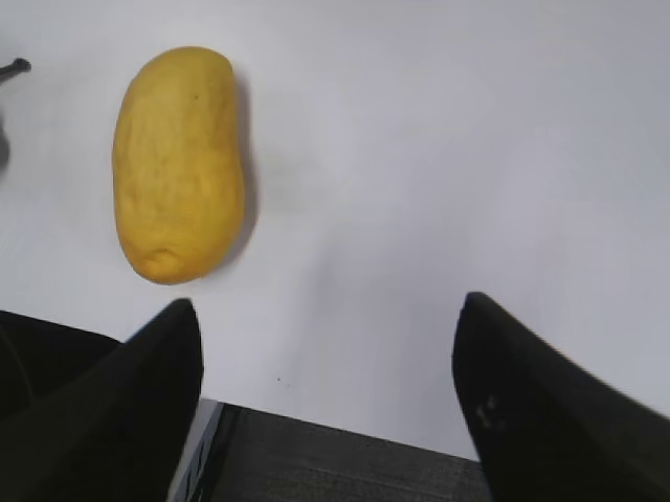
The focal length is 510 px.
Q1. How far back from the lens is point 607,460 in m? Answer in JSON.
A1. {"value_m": 0.063}

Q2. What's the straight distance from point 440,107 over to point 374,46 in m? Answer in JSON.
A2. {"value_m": 0.049}

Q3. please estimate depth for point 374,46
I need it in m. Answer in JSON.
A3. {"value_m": 0.280}

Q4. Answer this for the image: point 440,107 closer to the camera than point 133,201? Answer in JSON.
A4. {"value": false}

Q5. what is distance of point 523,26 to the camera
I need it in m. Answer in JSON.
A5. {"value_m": 0.283}

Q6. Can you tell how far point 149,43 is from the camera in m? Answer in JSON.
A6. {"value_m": 0.270}

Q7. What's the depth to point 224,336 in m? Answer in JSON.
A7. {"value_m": 0.304}

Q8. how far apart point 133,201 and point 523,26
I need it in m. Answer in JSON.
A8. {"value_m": 0.223}

